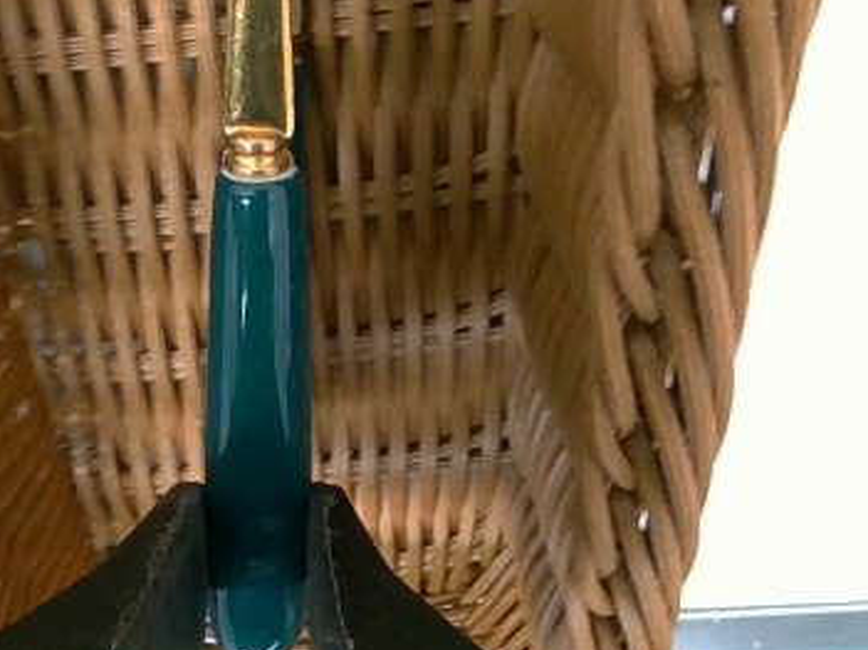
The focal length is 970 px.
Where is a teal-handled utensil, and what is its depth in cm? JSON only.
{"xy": [260, 362], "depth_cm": 12.9}
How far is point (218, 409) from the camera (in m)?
0.132
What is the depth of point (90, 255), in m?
0.163
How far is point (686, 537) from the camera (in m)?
0.124
